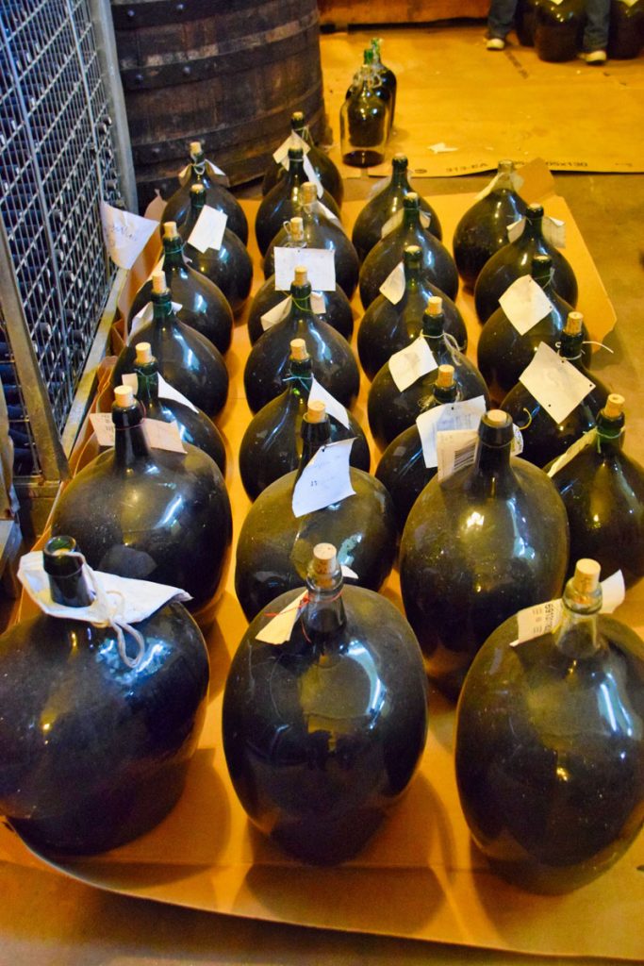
Input: Kindly provide the distance between the handwritten paper tag located at 555,383 and the dark glass bottle located at 326,718. In meters, please.
Output: 0.98 metres.
Input: Where along the depth axis is the paper hang tag located at 106,603, counting from the camera, in meters?
Output: 2.09 metres.
Input: What is the distance between the camera and the handwritten paper tag located at 555,383, in meters?
Output: 2.72 metres.
Input: The dark glass bottle located at 326,718 is how far from the camera, in meters?
Output: 2.03 metres.
